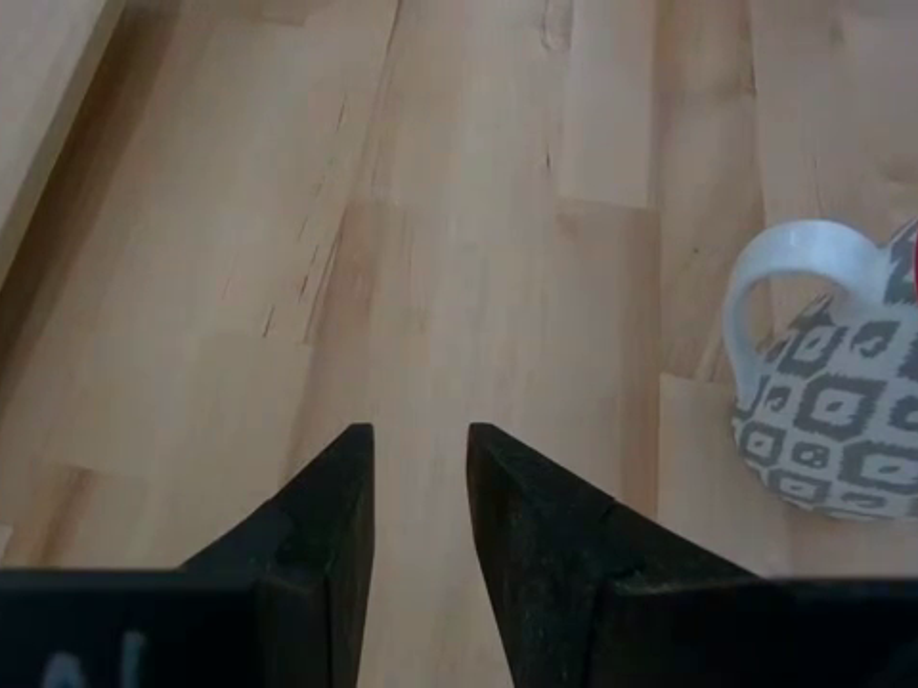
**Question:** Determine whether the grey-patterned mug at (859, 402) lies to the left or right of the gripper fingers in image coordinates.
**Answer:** Right.

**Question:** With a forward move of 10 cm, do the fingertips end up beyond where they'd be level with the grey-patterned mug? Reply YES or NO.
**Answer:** YES.

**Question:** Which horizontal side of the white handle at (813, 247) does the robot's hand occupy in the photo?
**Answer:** Left.

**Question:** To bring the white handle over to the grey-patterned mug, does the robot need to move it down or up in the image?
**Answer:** Down.

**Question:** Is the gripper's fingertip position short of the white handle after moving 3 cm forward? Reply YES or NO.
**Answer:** YES.

